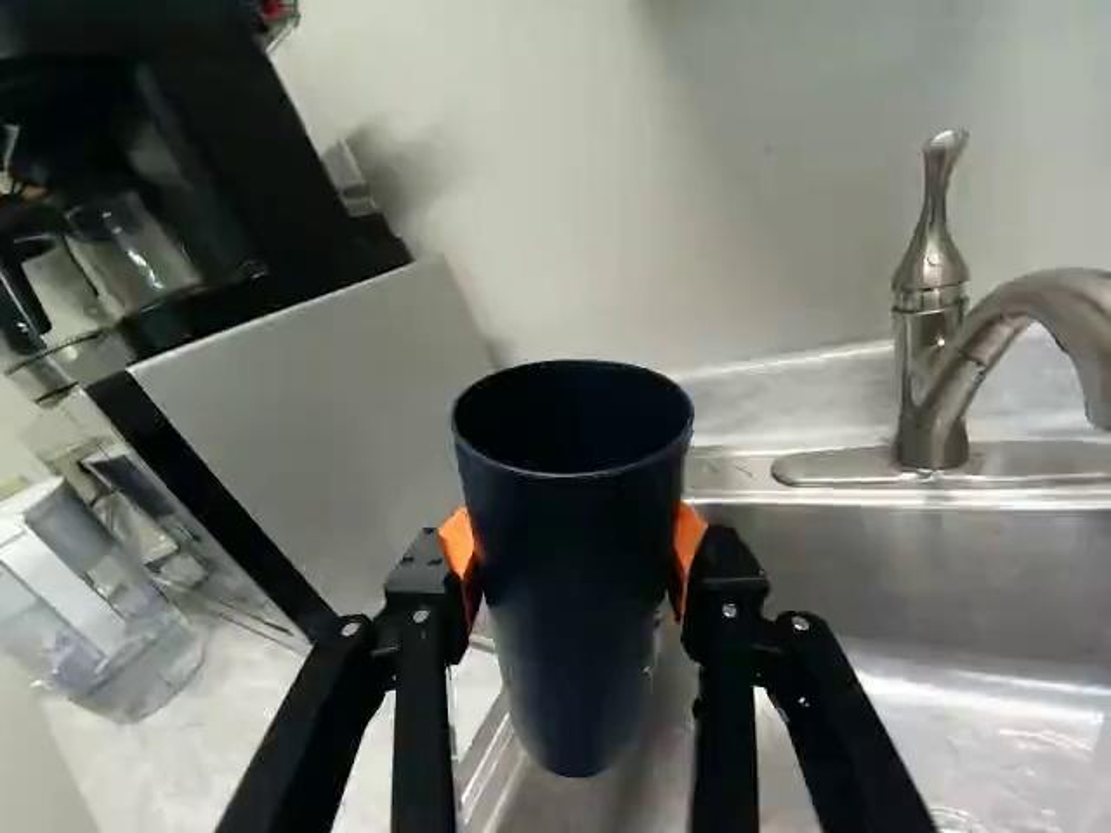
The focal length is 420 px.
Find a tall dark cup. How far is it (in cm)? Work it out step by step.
Pixel: (568, 446)
Endpoints: (572, 361), (572, 774)
Apparent size = 774 − 361 = 413 px
True size ≈ 15.8 cm
Distance from the camera = focal length × true size ÷ apparent size = 420 × 15.8 ÷ 413 = 16.1 cm
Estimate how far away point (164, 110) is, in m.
0.33
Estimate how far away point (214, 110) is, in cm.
35.1
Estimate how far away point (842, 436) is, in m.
0.46
